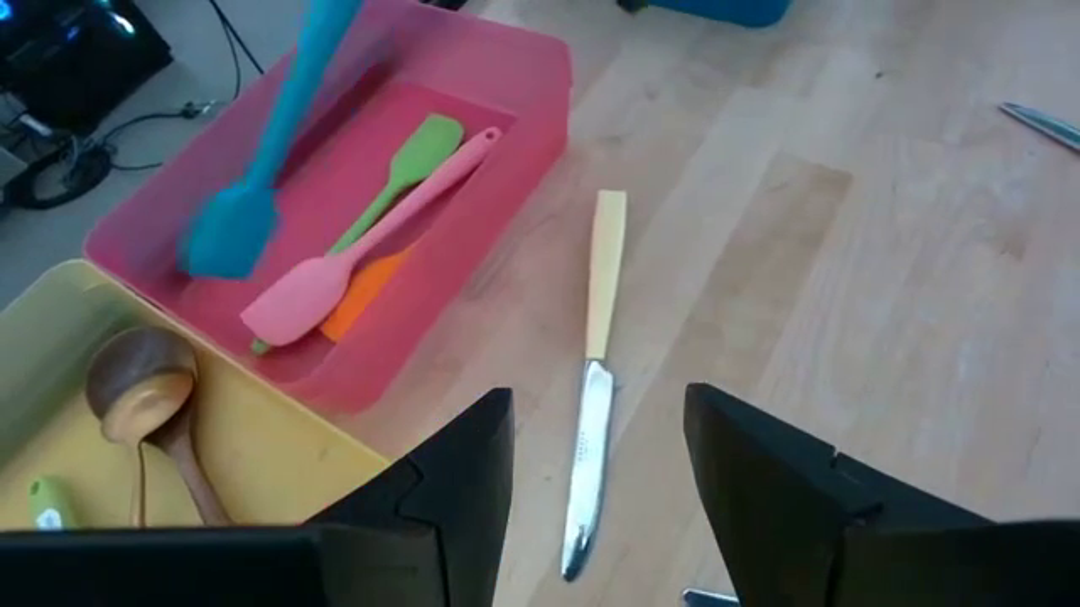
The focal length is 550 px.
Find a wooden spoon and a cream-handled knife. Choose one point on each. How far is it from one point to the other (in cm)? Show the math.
Wooden spoon: pixel (145, 380), depth: about 28.6 cm
Cream-handled knife: pixel (589, 405), depth: about 28.0 cm
Offset in the image plane: about 23.4 cm
Depth offset = 28.6 - 28.0 = 0.6 cm
Straight-line distance = sqrt(offset in the image plane^2 + depth offset^2) = sqrt(23.4^2 + 0.6^2) = 23.4 cm
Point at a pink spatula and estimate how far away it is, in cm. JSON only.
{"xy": [299, 299], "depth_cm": 32.9}
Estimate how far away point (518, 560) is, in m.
0.253
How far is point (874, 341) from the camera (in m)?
0.279
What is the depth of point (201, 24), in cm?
211.9
